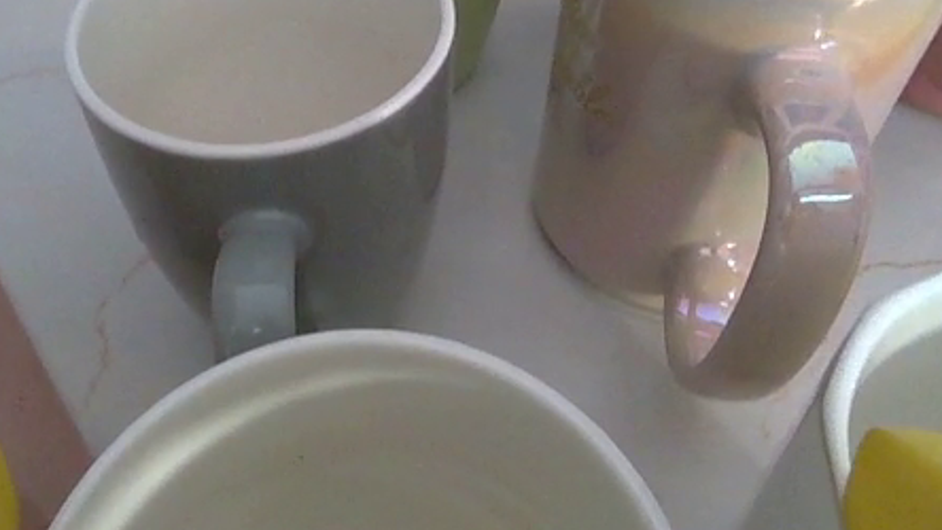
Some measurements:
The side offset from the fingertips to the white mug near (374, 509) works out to 0.9 cm left.
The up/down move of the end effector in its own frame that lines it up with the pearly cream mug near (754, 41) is 2.3 cm up.
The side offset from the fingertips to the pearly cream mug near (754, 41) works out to 6.5 cm right.
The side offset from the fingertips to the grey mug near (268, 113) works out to 4.0 cm left.
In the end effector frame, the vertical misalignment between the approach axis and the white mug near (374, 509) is 4.3 cm down.
